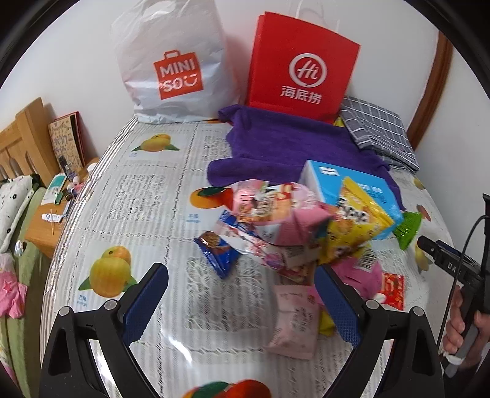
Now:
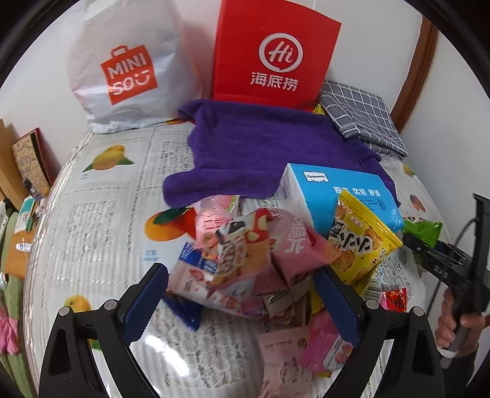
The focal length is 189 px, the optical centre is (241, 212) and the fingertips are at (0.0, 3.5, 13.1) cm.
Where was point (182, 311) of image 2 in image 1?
[215, 262]
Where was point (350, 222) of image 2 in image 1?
[351, 199]
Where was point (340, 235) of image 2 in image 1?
[342, 207]
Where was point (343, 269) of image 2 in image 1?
[344, 232]
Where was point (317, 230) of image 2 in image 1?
[326, 203]
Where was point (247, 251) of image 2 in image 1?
[275, 205]
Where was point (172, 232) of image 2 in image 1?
[213, 203]
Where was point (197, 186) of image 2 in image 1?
[235, 171]
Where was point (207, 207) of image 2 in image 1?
[243, 186]
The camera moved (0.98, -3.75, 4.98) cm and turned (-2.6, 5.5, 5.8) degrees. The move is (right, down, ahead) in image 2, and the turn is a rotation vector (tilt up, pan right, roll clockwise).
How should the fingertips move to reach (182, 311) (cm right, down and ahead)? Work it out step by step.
In image 1: (215, 262)
Lens distortion: too large to triangulate
Estimated depth ≈ 13.3 cm
Right of the camera ≈ -4.7 cm
Down from the camera ≈ 8.1 cm
From the fingertips = (right, down, depth) − fingertips = (-4.7, 8.1, 13.3) − (0.0, 3.5, 13.1) = (-4.7, 4.6, 0.2) cm
Is that point where the fingertips would close? no
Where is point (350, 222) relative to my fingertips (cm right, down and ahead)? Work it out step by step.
In image 1: (351, 199)
Lens distortion: too large to triangulate
Estimated depth ≈ 12.1 cm
Right of the camera ≈ 8.0 cm
Down from the camera ≈ 0.7 cm
From the fingertips = (right, down, depth) − fingertips = (8.0, 0.7, 12.1) − (0.0, 3.5, 13.1) = (8.0, -2.8, -1.0) cm
Is that point where the fingertips would close? no
